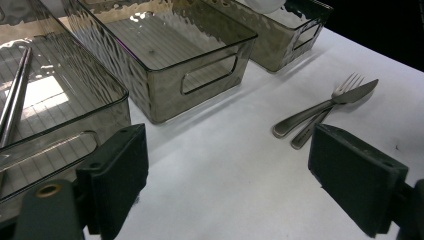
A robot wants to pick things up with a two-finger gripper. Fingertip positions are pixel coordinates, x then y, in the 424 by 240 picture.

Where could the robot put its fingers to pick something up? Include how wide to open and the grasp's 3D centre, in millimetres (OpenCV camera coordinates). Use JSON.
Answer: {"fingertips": [[332, 89], [362, 112]], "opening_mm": 55, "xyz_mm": [205, -29, 324]}

